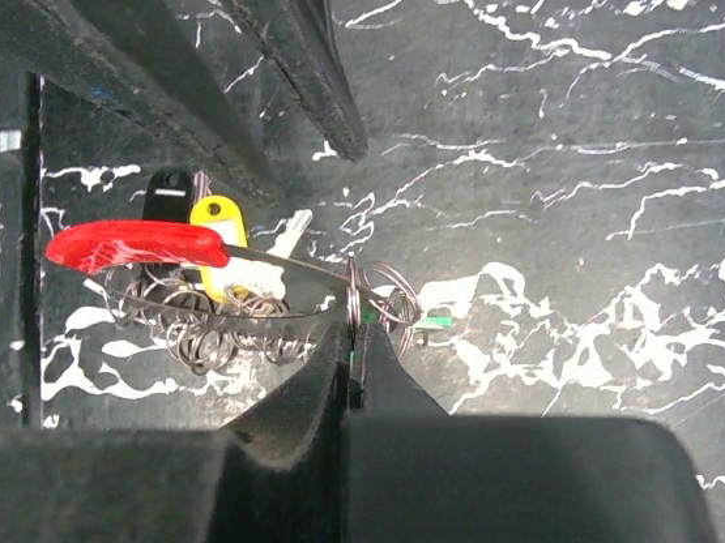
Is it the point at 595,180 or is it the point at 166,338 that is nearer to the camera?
the point at 166,338

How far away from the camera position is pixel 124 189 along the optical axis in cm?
25.9

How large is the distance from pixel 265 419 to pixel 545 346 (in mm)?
194

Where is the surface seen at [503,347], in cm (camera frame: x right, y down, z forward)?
(6.3, 3.4, 25.0)

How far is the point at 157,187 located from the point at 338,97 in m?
0.163

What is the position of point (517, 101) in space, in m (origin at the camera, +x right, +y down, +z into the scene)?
(0.073, -0.080, 0.261)

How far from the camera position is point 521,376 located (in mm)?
249

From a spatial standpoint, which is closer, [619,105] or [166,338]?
[166,338]

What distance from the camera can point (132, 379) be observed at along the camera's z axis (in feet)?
0.823

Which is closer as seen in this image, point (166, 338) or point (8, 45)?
point (8, 45)

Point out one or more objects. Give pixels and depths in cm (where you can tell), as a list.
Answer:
- keyring (201, 342)
- black tag (166, 192): 25.7 cm
- yellow tag (217, 226)

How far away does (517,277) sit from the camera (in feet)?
0.831

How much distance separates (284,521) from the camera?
0.053 m

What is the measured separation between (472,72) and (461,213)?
0.068 meters

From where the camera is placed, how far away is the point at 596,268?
0.253 meters

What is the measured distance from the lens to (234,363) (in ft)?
0.823

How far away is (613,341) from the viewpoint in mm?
250

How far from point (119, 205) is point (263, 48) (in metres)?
0.176
